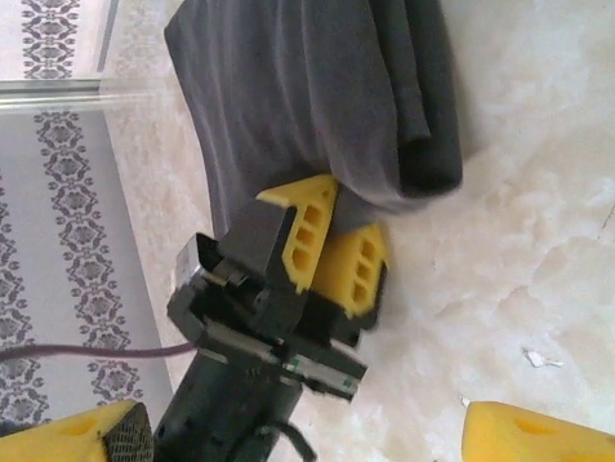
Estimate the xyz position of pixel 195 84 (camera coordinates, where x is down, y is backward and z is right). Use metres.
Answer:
(-0.106, -0.368, -0.082)

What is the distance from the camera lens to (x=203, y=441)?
22.6 centimetres

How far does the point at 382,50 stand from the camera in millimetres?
214

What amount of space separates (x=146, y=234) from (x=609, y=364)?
2.155 feet

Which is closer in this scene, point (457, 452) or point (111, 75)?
point (457, 452)

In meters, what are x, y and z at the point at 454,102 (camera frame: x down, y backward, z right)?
(-0.055, -0.217, 0.063)

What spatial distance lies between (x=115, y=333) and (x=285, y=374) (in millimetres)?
647

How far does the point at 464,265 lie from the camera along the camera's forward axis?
0.23 metres

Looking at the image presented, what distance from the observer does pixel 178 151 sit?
54.7 cm

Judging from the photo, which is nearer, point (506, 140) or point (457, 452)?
point (506, 140)

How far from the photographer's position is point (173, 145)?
1.839 ft

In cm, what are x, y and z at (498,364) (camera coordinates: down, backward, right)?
(6.0, -22.5, 8.5)

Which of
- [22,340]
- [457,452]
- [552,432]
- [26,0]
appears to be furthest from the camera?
[22,340]

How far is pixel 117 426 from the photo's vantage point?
7.9cm

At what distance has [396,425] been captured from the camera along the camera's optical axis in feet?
0.98

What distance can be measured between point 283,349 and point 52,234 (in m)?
0.69

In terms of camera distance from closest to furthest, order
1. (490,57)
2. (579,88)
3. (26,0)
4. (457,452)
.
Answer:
1. (579,88)
2. (490,57)
3. (457,452)
4. (26,0)

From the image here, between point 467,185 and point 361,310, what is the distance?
81 mm

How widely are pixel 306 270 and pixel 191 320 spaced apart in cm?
5.5

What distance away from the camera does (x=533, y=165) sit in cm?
19.5

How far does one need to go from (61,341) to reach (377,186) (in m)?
0.71

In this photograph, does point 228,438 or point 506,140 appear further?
point 228,438

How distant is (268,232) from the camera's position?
22.8cm
